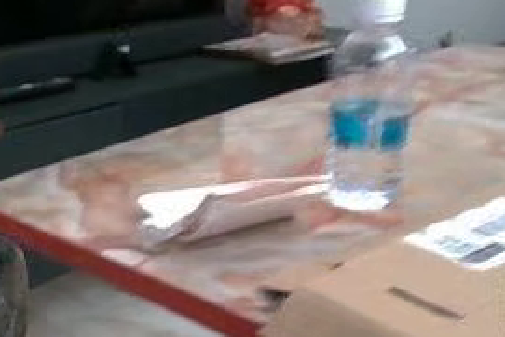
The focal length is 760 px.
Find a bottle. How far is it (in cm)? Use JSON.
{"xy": [371, 64], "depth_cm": 46.7}
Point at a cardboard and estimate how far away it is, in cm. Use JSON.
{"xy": [403, 324], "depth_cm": 34.3}
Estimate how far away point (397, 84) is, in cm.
47.2
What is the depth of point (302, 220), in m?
0.493
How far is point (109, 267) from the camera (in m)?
0.451
